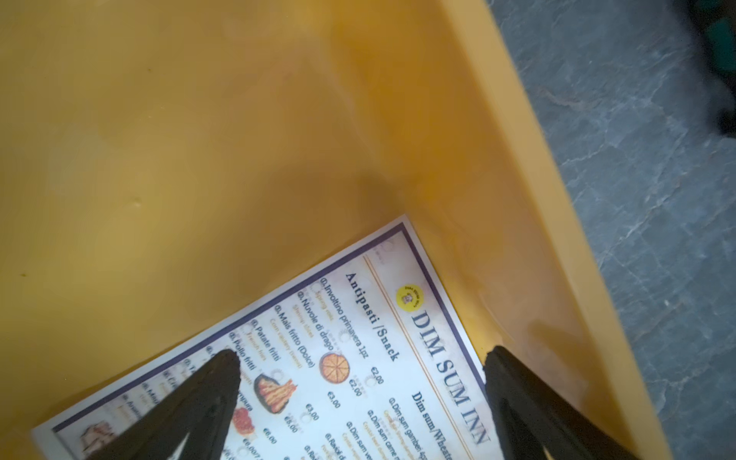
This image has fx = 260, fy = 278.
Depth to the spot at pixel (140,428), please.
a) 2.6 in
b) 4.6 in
a

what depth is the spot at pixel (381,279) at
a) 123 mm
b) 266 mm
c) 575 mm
a

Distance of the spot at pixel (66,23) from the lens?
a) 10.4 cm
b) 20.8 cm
a

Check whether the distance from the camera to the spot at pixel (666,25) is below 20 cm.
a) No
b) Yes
b

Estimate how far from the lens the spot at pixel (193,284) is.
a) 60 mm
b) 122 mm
b

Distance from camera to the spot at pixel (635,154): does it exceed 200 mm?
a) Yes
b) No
b

